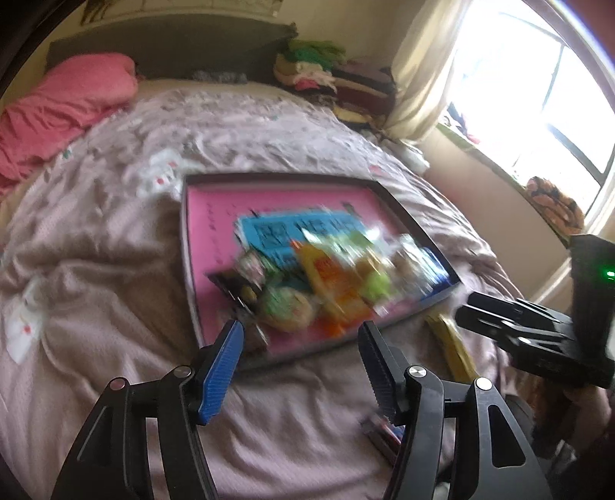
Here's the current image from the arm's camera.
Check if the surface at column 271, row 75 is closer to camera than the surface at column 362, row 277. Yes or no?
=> No.
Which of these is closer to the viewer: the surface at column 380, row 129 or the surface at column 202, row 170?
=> The surface at column 202, row 170.
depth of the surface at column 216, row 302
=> About 185 mm.
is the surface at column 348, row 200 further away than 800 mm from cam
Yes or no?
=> No.
